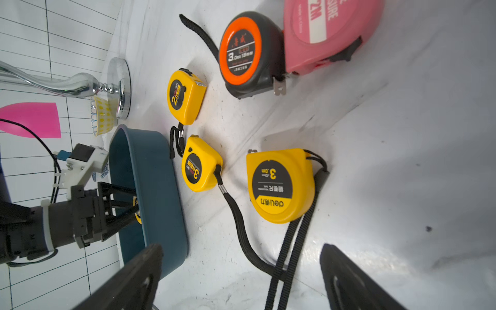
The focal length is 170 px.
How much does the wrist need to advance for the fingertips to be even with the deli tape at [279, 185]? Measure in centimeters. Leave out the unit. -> 4.6
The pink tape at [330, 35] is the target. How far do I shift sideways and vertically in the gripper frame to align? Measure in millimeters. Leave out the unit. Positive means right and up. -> 54, 102
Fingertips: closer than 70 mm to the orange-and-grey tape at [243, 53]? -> No.
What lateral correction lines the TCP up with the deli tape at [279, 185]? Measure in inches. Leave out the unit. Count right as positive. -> 1.1
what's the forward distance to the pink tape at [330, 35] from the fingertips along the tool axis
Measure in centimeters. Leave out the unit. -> 6.4
